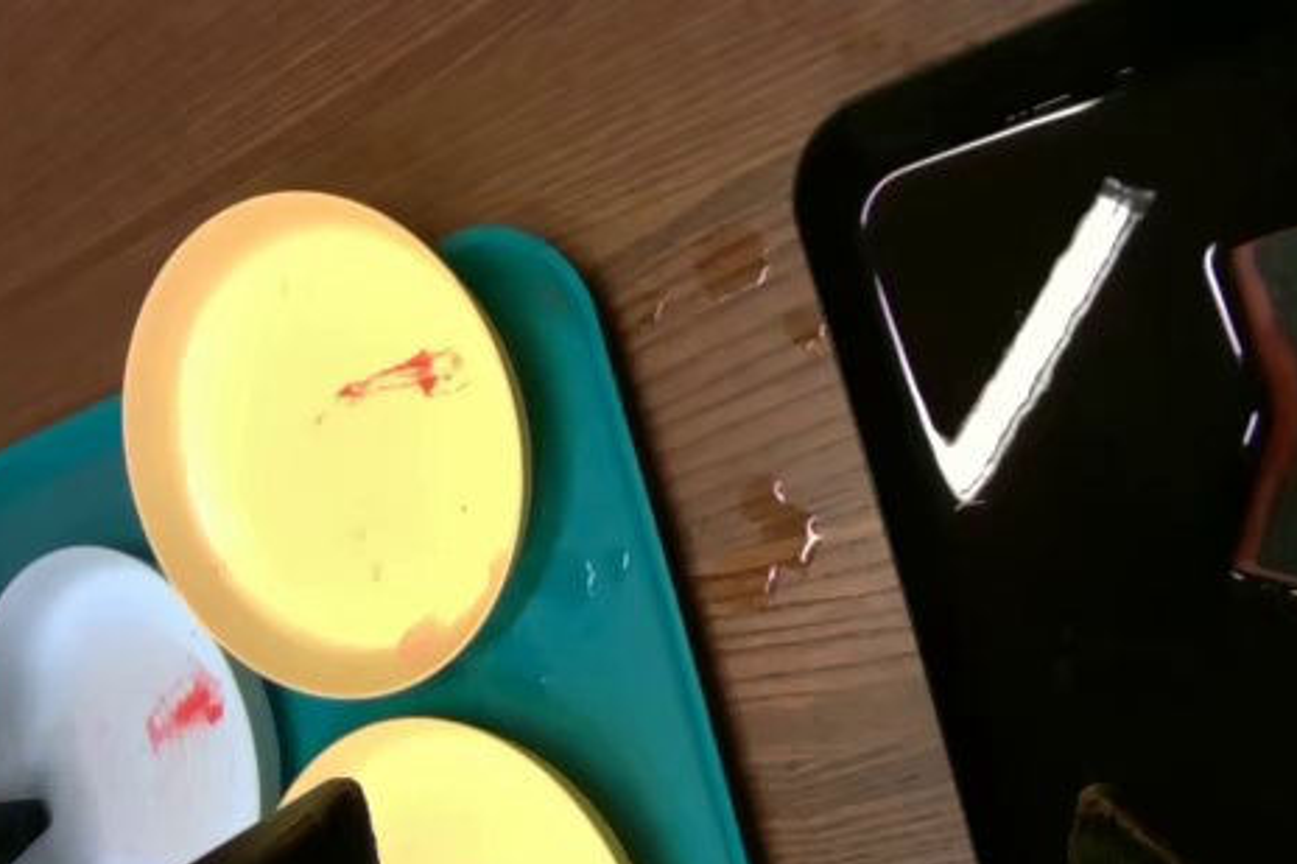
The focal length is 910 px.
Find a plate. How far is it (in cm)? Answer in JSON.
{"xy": [322, 418], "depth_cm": 34.7}
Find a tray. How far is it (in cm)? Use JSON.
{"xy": [571, 675], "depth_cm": 32.7}
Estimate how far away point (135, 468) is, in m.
0.359
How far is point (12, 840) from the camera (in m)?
0.418
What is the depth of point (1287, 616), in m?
0.244
